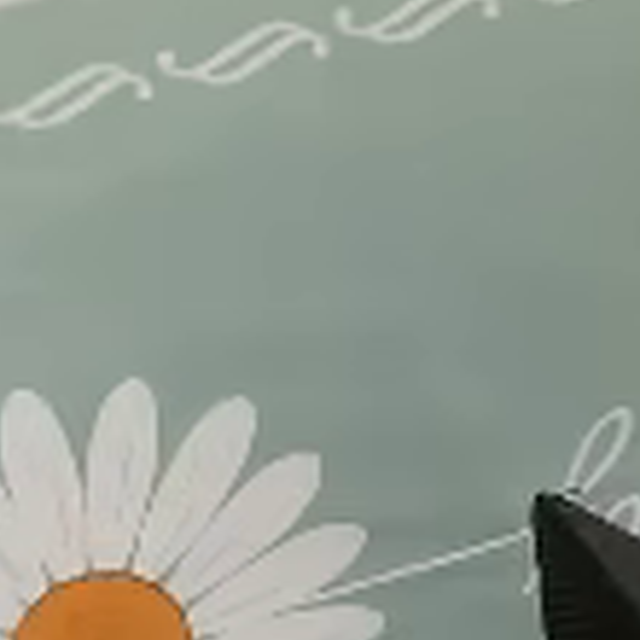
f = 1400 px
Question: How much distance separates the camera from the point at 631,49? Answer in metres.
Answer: 0.285 metres

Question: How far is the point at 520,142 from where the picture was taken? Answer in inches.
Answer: 11.2 inches

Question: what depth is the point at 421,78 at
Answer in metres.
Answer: 0.276 metres

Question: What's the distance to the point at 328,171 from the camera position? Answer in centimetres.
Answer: 27.7 centimetres

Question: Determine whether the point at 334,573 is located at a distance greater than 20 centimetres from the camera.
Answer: yes

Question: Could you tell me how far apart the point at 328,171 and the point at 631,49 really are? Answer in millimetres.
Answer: 67 millimetres

